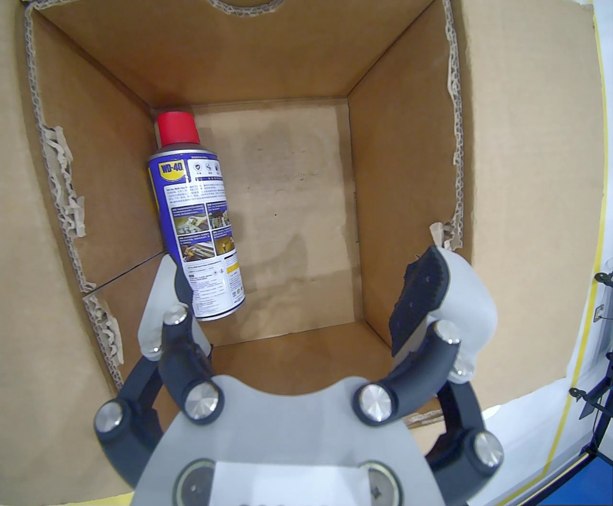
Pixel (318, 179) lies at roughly 0.27 meters from the camera.
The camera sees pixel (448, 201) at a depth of 0.15 meters.
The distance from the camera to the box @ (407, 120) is 0.17 meters.
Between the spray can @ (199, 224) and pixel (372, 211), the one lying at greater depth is pixel (372, 211).
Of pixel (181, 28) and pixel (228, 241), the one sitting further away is pixel (228, 241).
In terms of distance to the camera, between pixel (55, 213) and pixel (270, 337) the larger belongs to pixel (270, 337).
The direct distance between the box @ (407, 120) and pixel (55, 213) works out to 0.23 meters.
